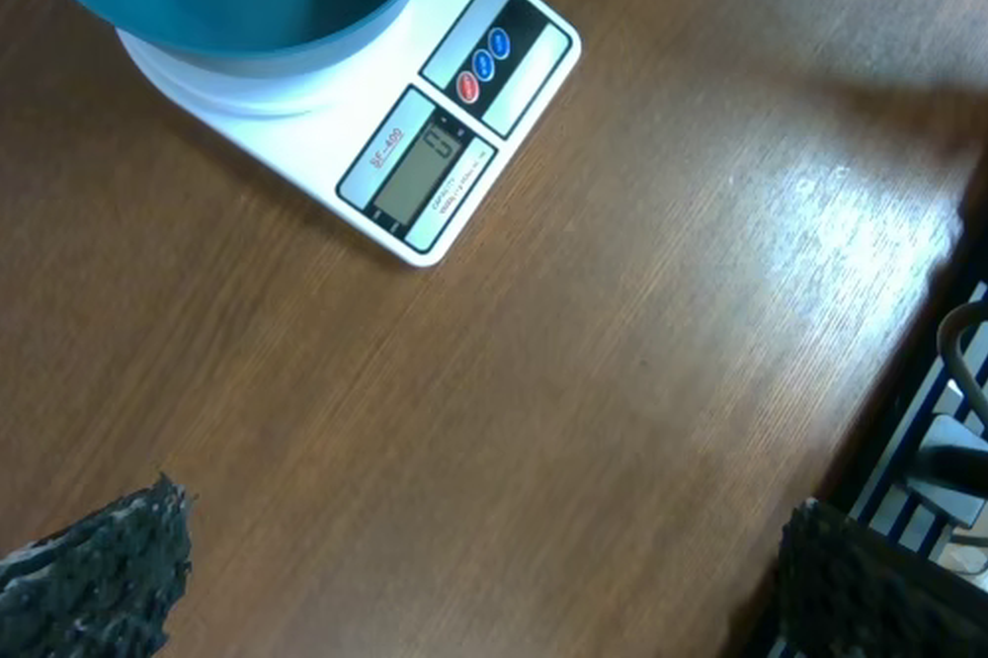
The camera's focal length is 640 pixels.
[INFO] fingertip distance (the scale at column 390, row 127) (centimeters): 25.9
